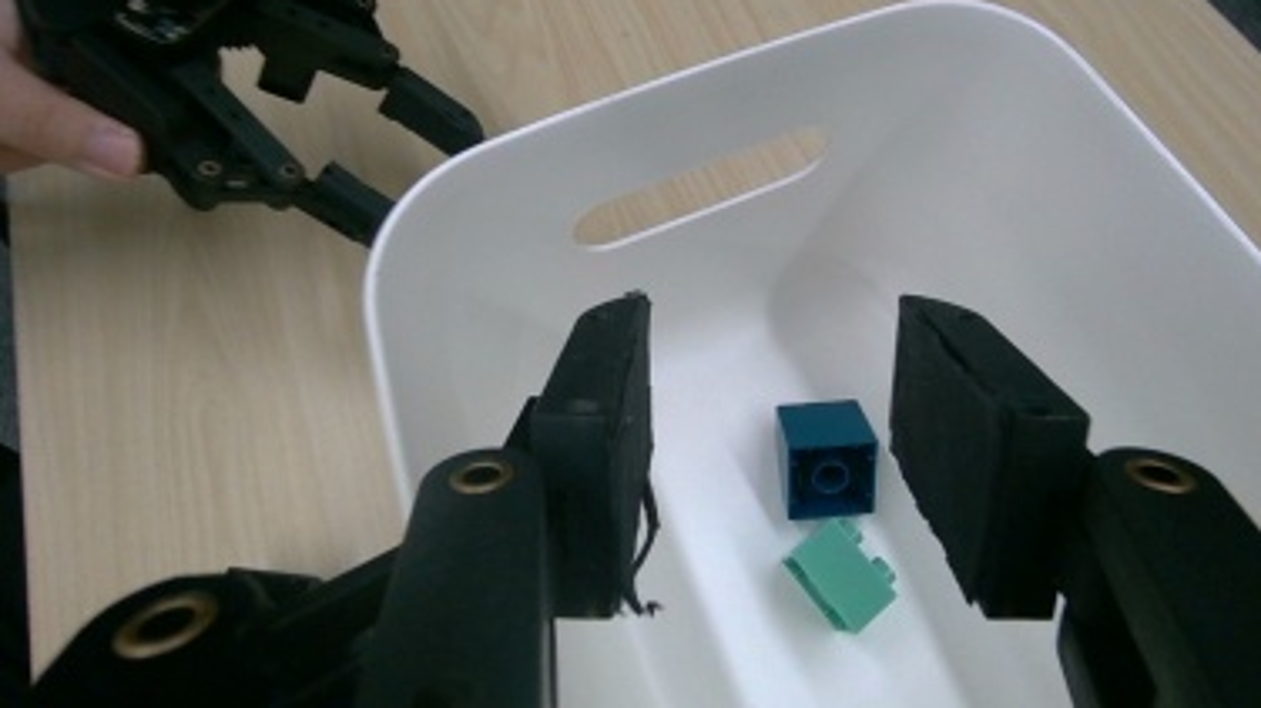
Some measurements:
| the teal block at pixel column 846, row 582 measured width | 0.021 m |
